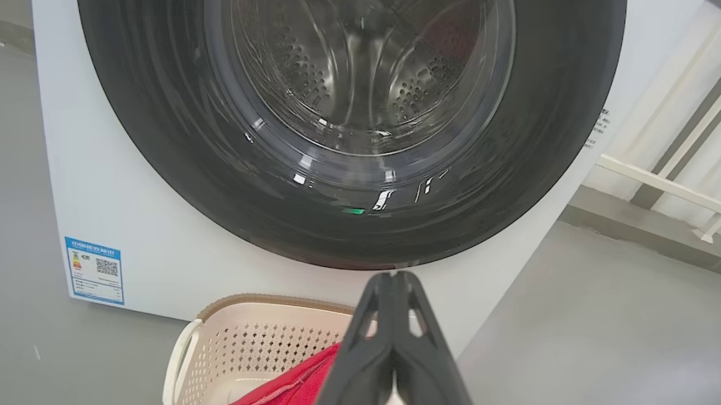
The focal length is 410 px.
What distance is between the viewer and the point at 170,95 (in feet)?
1.363

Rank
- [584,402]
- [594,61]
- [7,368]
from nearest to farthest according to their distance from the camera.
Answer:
[594,61]
[7,368]
[584,402]

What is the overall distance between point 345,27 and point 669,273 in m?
1.474

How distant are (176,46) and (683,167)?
1824 mm

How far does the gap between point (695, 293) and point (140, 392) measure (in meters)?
1.575

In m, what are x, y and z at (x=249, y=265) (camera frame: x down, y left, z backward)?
(0.087, 0.148, -0.564)

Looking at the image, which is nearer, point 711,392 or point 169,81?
point 169,81

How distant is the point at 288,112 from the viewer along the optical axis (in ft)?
1.619

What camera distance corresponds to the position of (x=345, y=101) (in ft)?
1.592

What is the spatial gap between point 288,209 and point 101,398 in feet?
1.101

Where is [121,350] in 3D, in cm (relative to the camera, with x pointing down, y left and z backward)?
(20.4, 32.6, -57.9)

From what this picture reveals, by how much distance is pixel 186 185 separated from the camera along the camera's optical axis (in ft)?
1.512

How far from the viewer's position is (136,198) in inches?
20.22

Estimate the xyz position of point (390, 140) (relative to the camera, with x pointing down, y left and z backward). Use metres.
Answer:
(-0.074, -0.037, -0.498)

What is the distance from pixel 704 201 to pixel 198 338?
6.098ft

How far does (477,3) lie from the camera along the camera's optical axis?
15.12 inches

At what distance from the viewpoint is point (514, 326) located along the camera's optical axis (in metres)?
0.848

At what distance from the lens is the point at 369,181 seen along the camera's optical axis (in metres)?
0.508

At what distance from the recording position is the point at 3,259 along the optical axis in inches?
25.65

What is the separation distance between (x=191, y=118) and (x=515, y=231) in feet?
1.314

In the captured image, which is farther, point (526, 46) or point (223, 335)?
point (223, 335)

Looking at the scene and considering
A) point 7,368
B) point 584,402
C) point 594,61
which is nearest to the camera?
point 594,61
